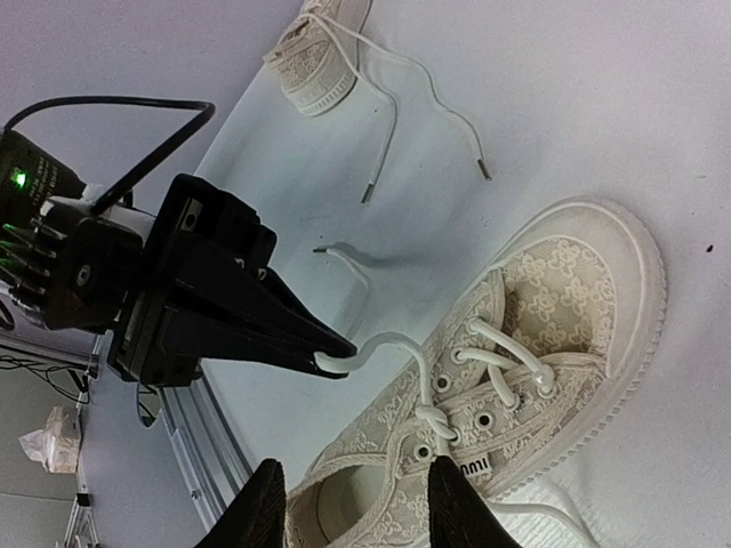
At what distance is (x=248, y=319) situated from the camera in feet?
0.504

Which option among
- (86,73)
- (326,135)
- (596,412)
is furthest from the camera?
(86,73)

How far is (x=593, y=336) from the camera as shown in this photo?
146mm

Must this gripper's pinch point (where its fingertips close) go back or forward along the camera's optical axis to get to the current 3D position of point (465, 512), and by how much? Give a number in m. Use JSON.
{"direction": "back", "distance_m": 0.021}

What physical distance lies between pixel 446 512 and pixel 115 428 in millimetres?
650

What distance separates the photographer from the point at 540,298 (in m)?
0.176

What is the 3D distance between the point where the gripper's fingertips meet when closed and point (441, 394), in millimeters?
87

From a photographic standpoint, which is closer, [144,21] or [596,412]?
[596,412]

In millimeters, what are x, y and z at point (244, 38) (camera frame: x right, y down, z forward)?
(-183, -386, 544)

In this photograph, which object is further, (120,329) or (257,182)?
(257,182)

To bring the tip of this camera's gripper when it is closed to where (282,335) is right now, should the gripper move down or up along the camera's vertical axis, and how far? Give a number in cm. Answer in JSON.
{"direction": "up", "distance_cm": 2.7}

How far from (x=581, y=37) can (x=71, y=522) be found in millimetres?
1122

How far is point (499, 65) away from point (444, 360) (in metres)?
0.240

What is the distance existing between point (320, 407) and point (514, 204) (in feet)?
0.664

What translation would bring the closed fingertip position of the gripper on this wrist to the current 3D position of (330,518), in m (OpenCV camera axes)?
(-0.018, 0.092, 0.107)

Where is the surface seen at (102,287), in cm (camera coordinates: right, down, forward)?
(-8.4, 0.4, 11.1)

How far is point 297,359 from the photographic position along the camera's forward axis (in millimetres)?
153

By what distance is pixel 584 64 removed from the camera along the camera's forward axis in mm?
224

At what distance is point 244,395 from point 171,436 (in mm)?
137

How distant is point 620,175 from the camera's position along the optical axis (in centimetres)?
19.4

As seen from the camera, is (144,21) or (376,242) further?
(144,21)

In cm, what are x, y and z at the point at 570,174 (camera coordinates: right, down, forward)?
(13.3, -6.3, 21.6)

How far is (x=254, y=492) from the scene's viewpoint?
75 millimetres

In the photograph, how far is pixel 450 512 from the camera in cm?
7.8

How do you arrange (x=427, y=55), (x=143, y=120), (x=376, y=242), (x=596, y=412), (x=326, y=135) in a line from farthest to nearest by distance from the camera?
(x=143, y=120), (x=326, y=135), (x=427, y=55), (x=376, y=242), (x=596, y=412)

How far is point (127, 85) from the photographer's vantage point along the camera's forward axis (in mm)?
486

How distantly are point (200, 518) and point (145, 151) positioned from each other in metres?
0.535
